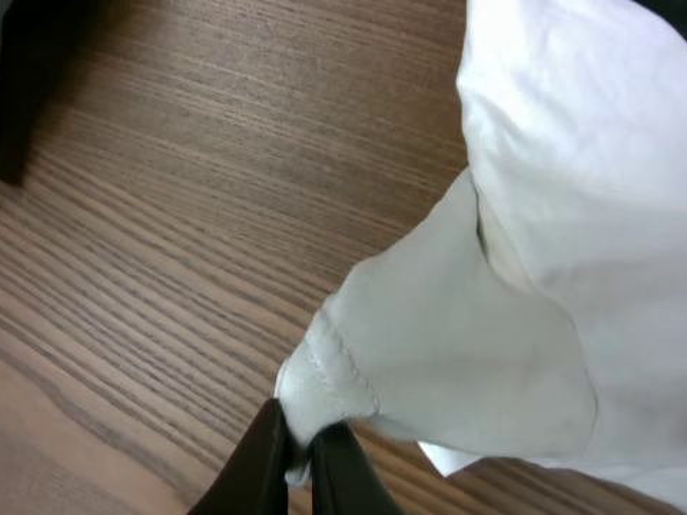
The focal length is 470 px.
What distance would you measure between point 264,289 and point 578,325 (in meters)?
0.123

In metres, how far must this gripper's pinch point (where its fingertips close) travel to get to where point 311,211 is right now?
0.109

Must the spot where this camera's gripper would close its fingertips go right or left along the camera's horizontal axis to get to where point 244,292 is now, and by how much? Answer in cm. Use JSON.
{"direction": "left", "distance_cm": 3.4}

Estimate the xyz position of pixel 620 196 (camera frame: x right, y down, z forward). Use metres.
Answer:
(0.096, -0.021, 0.169)

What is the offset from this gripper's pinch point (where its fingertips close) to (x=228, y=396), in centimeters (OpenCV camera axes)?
(-4.4, 3.0, 11.3)

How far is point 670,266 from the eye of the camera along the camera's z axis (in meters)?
0.170

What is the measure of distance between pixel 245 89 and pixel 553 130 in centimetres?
11.7

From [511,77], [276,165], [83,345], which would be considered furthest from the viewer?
[83,345]

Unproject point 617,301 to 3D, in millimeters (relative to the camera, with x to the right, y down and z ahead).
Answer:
(98, 16, 174)

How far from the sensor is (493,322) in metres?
0.177

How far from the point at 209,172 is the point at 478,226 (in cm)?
11.2

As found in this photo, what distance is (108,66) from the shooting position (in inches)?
7.71

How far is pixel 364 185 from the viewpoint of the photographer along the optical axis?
0.185 m

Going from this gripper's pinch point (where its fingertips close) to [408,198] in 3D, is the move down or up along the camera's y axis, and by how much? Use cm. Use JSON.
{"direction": "up", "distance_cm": 5.7}

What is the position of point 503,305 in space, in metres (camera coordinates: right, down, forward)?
(0.059, 0.018, 0.178)

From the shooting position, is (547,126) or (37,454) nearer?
(547,126)

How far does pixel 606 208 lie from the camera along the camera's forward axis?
6.70 inches

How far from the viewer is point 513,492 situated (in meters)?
0.192

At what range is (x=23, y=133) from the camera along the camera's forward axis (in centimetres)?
20.7

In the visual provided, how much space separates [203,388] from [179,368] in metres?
0.015

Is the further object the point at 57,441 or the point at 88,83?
the point at 57,441

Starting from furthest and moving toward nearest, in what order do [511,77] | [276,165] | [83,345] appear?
[83,345] > [276,165] > [511,77]

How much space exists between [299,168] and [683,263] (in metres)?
0.141

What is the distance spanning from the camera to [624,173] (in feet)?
0.549

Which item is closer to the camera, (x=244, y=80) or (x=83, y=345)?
(x=244, y=80)

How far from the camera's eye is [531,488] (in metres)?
0.190
